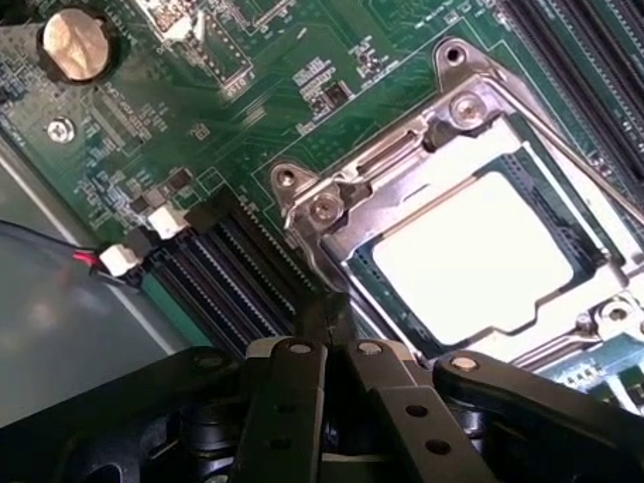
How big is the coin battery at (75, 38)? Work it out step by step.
Physical size ≈ 2.1 cm
Endpoints: (55, 14), (102, 72)
Size in the image = sqrt((102 - 55)^2 + (72 - 14)^2) = 75 px
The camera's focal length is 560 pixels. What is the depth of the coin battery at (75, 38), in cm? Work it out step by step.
Distance = focal length * physical size / size in the image = 560 * 2.1 / 75 = 15.7 cm
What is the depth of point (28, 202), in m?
0.17
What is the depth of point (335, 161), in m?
0.16
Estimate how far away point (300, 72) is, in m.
0.15
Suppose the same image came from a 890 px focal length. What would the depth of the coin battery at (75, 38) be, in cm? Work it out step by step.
Distance = focal length * physical size / size in the image = 890 * 2.1 / 75 = 24.9 cm
